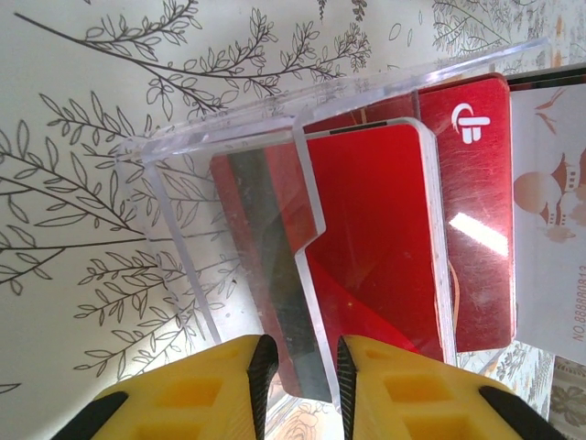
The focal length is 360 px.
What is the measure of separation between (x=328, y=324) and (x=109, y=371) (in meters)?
0.059

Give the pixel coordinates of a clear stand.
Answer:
(174, 220)

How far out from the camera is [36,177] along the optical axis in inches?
2.97

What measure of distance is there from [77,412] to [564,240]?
0.451ft

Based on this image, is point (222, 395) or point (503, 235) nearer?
point (222, 395)

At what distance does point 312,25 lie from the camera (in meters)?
0.126

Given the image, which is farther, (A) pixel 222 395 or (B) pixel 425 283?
(B) pixel 425 283

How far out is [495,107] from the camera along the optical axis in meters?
0.089

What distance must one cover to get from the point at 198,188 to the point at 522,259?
100 millimetres

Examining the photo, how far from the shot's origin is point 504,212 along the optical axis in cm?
9.8

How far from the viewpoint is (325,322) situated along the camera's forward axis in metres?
0.104

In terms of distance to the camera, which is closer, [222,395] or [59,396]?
[222,395]

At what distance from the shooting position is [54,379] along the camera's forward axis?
3.21 inches

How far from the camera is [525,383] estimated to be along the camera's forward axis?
16.58 inches

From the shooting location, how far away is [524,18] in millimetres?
287

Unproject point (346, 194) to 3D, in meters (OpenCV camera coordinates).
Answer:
(0.012, -0.006, 0.084)

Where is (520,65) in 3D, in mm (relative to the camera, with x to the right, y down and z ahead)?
(183, -126, 288)

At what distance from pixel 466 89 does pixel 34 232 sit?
0.349 feet
